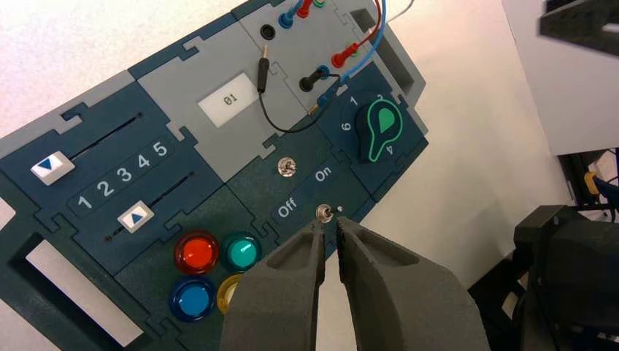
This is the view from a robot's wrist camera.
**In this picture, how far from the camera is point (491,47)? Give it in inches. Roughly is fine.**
21

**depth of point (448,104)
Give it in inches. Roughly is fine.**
19

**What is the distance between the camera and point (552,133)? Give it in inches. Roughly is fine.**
23

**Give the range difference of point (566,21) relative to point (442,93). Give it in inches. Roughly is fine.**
-10

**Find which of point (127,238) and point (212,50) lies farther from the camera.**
point (212,50)

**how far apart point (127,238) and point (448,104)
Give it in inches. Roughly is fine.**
18

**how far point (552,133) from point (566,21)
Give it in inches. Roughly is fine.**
18

